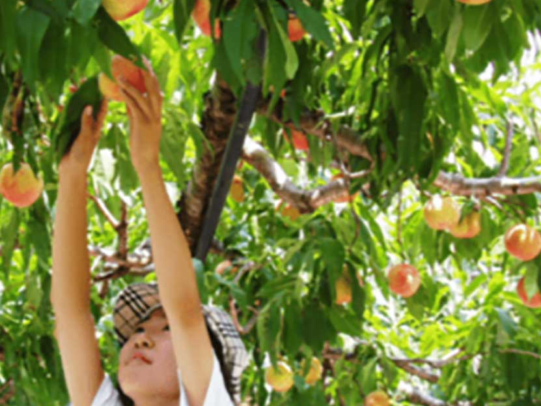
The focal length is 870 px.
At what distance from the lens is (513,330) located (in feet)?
10.5

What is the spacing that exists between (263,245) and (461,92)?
1.40 m

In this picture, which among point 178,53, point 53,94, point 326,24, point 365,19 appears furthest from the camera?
point 178,53

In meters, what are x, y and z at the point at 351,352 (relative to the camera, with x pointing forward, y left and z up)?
(3.52, -0.32, -0.60)

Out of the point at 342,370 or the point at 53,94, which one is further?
the point at 342,370

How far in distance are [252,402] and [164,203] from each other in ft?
9.32

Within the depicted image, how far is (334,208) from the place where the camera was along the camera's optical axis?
2.56 m

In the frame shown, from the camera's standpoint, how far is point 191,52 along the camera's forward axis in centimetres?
248

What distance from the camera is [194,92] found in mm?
2670

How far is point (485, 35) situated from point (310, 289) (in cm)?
107

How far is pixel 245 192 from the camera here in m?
3.65

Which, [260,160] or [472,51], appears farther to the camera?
[260,160]

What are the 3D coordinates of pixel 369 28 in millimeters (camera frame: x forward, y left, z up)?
(1641, -182, 323)

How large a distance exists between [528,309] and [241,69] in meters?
2.64

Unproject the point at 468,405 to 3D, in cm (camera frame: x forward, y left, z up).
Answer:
(430, -95, -98)

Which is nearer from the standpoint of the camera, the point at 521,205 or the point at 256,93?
the point at 256,93

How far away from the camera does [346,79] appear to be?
255cm

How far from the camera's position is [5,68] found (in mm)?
1374

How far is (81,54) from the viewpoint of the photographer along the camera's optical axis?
959 millimetres

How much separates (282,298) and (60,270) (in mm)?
968

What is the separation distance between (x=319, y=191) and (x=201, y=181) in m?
0.57

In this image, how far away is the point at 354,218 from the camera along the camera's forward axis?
2396 millimetres

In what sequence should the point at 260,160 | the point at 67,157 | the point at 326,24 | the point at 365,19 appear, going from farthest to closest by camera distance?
the point at 260,160
the point at 365,19
the point at 67,157
the point at 326,24
